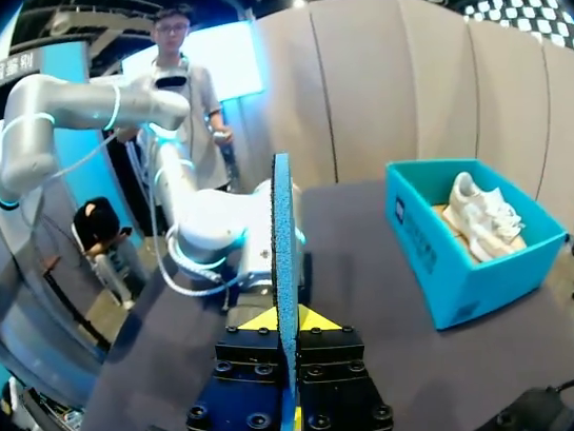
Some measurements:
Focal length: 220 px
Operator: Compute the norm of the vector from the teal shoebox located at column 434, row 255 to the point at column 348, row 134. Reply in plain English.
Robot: About 149.4cm, straight-line.
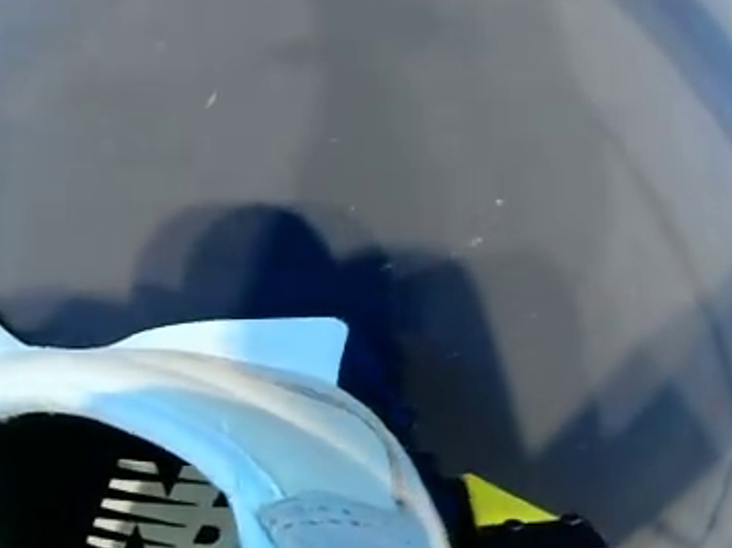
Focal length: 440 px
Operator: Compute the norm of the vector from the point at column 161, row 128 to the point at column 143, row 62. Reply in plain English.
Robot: About 3.4cm, straight-line.
